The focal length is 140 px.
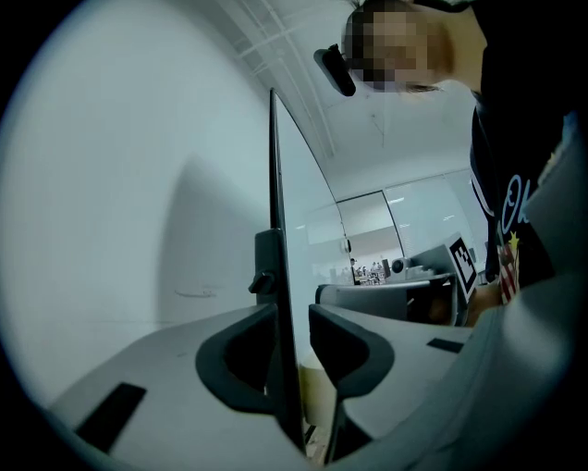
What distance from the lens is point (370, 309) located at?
9.3 cm

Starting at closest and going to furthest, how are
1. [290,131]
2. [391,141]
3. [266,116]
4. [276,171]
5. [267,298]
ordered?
[267,298], [276,171], [290,131], [266,116], [391,141]

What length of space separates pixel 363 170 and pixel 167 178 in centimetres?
251.6

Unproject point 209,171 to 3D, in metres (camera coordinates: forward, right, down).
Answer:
(0.388, -0.274, -0.207)

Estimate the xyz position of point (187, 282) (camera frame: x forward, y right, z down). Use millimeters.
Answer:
(261, -241, 107)

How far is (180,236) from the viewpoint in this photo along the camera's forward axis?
277 millimetres

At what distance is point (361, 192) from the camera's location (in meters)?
2.03

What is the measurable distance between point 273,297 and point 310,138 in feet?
7.29

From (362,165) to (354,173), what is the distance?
22.2cm

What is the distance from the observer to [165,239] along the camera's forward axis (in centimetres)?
24.4

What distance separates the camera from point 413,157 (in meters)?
1.79

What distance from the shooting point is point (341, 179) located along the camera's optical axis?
2172 millimetres

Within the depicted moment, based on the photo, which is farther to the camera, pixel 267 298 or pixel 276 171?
pixel 276 171

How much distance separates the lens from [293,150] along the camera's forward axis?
32.0 cm

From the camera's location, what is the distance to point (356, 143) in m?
2.08

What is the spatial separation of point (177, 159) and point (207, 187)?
0.391ft

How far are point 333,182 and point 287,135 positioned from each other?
211.7 centimetres

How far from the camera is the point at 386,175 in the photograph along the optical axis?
194.1 cm

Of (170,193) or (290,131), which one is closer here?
(170,193)

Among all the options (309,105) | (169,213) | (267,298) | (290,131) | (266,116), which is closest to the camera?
(267,298)

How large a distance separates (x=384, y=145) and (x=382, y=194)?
94.9 centimetres

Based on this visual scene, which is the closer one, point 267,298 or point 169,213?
point 267,298

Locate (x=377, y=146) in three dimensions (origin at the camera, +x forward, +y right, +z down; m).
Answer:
(1.991, 1.470, -1.559)
